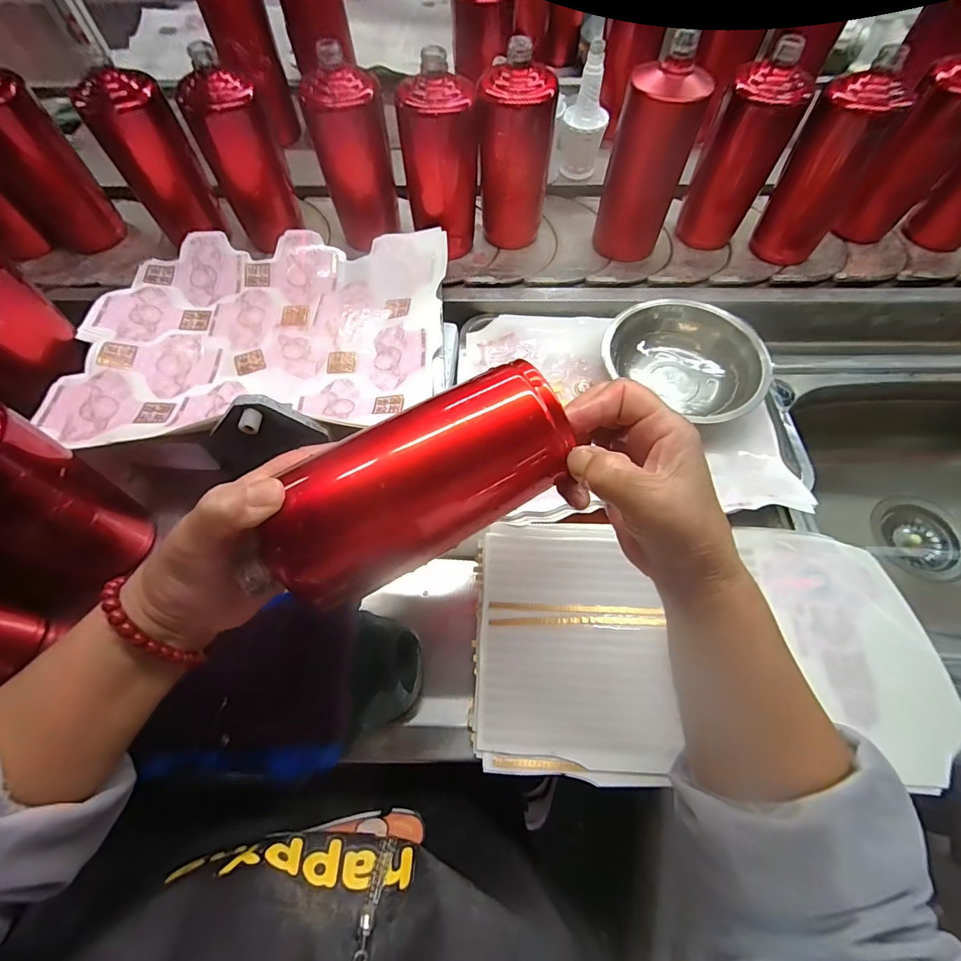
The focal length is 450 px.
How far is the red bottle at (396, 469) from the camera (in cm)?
24.6
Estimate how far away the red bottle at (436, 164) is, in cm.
52.4
